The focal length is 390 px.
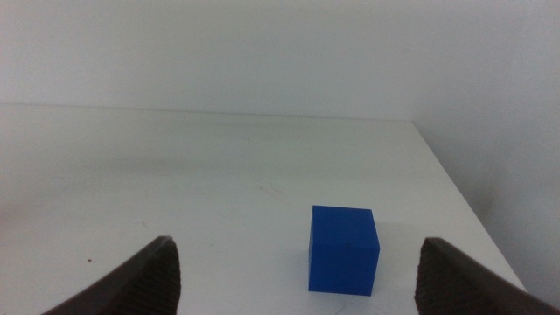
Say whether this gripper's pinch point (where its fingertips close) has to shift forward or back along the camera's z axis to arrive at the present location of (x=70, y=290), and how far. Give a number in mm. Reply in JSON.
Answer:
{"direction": "forward", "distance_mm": 189}

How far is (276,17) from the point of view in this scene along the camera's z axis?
0.583 m

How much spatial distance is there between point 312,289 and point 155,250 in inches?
9.22

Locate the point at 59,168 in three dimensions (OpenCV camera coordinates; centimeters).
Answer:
(-25.6, 1.1, 47.3)

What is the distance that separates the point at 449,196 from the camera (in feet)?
1.466

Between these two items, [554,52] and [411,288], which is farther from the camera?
[554,52]

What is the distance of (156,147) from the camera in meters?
0.530

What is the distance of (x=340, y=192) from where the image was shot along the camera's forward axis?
0.447 metres

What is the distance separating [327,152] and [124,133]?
0.950 feet

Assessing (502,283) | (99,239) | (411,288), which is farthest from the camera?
(99,239)

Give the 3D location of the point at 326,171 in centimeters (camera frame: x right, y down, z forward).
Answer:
(6.5, 1.4, 49.0)

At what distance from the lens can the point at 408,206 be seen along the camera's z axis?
1.397ft

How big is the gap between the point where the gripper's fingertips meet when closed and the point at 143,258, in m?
0.045

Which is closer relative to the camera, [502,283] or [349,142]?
[502,283]

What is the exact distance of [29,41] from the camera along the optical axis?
608mm

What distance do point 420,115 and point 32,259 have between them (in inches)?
22.14

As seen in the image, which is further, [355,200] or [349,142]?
[349,142]

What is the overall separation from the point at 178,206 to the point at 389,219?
0.715ft

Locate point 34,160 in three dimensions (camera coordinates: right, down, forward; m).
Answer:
(-0.293, 0.001, 0.487)

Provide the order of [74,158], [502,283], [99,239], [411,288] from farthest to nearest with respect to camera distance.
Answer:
[74,158], [99,239], [411,288], [502,283]

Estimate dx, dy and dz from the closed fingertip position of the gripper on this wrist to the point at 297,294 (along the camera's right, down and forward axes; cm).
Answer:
(1.1, 7.5, 19.4)

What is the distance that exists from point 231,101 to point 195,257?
0.348 m

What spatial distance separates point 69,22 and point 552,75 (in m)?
0.679

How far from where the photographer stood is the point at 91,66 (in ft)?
2.044

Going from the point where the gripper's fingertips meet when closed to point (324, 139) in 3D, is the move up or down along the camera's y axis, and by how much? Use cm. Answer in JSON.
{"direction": "up", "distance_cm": 6.1}

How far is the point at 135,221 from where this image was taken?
1.267ft

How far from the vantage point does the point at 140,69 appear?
622 millimetres
